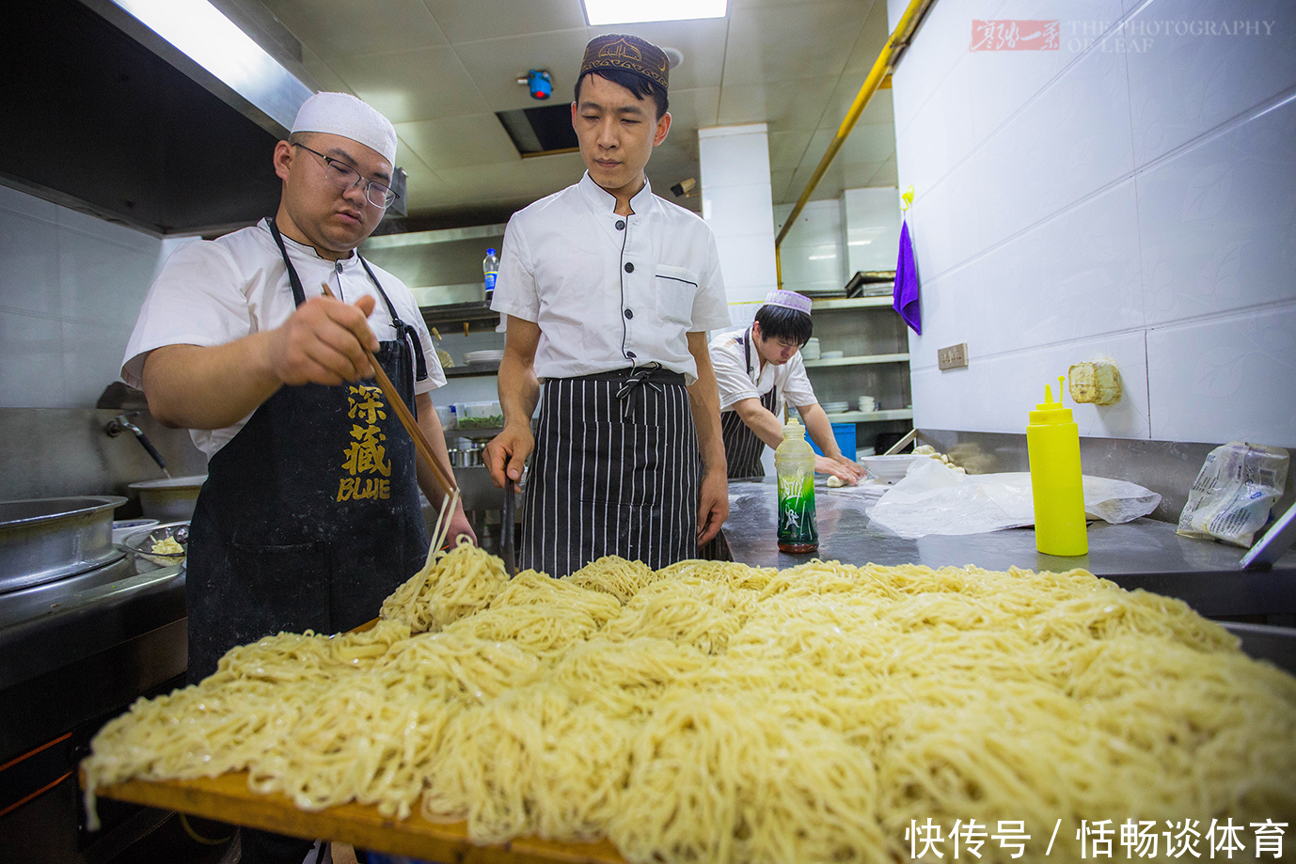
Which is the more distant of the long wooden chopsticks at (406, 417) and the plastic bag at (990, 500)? I'd go with the plastic bag.
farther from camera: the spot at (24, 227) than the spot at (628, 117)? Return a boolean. True
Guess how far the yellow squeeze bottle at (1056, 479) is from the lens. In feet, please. 3.4 feet, roughly.
